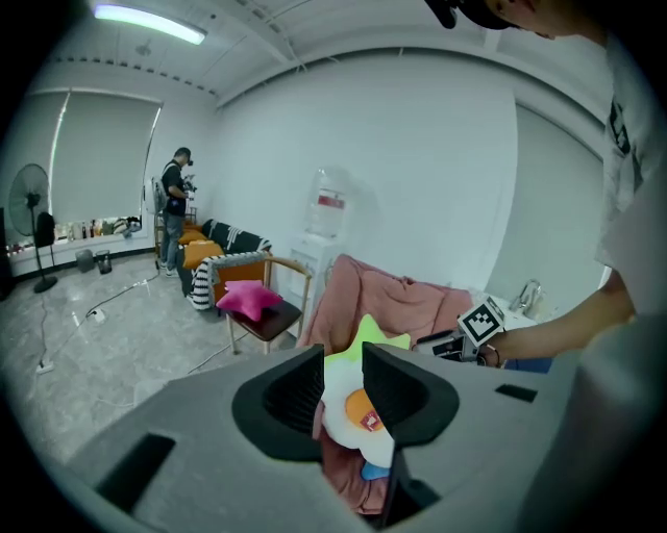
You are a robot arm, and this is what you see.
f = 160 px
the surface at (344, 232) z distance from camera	45.1 inches.
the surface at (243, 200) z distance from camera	64.2 inches.
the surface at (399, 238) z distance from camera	39.8 inches.
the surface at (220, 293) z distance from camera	43.4 inches.
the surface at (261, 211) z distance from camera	60.0 inches.
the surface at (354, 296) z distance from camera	24.2 inches.
